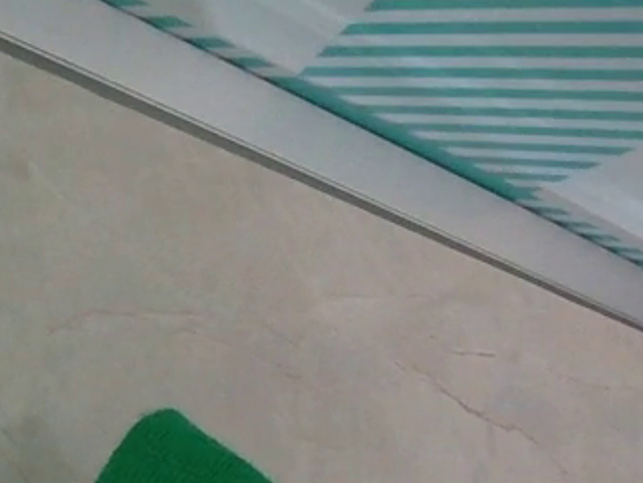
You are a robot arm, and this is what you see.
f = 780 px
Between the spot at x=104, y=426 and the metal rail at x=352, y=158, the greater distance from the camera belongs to the metal rail at x=352, y=158.
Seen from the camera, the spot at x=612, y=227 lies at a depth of 26.2 cm.
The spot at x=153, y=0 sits 20.7 cm from the camera.
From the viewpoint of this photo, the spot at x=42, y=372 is 16.6 cm away.
